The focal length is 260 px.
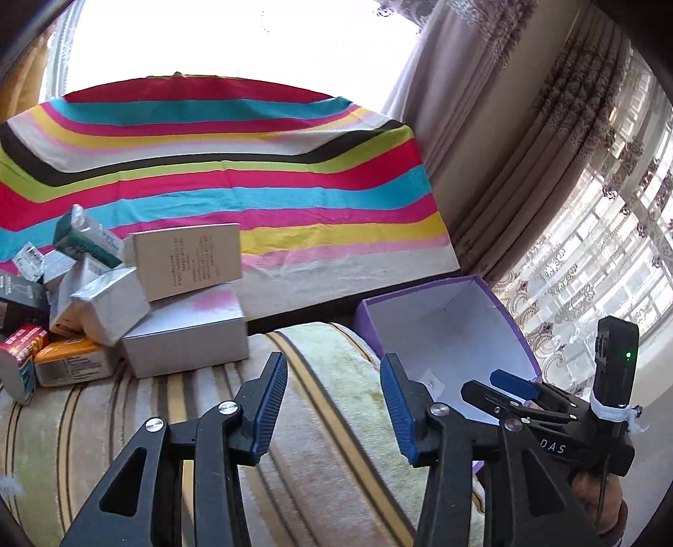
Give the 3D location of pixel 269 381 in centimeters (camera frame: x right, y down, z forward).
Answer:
(-2.4, 3.5, 9.6)

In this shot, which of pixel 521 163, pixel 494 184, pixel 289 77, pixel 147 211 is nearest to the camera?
pixel 147 211

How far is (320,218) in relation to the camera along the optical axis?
38.0cm

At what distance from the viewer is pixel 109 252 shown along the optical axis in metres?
0.154

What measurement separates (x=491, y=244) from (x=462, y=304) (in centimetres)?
60.6

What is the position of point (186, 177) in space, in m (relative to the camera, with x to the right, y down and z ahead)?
(-0.233, -0.183, 0.343)

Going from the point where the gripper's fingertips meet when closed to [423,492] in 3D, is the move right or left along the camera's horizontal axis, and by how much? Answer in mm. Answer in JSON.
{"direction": "right", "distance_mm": 52}

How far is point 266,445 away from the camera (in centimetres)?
7.5

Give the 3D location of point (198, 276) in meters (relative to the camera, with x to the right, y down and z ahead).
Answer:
(-0.105, -0.012, 0.186)

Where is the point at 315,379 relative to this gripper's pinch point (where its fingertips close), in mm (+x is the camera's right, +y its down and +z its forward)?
(-10, 23, 33)

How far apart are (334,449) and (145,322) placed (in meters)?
0.143

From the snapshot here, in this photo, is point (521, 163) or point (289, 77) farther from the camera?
point (521, 163)

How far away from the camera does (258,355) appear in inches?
6.95

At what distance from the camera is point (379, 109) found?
0.629 meters

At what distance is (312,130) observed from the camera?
55.1 cm

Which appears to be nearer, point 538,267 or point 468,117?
point 468,117

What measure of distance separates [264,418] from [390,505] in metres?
0.089

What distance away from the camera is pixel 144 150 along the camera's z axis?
36.3 cm

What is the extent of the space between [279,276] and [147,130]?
1.701 ft

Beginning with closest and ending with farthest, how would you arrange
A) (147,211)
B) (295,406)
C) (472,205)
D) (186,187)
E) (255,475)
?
(255,475) → (295,406) → (147,211) → (186,187) → (472,205)

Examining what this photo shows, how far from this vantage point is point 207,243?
189 mm

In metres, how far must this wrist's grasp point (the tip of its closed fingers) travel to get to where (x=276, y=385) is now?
0.037

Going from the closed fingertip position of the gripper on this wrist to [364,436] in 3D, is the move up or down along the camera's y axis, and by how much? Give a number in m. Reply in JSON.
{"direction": "down", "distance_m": 0.049}

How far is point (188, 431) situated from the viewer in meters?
0.067

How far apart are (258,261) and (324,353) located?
0.476 ft

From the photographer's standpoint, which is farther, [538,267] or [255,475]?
[538,267]

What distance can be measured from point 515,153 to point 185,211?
3.592ft
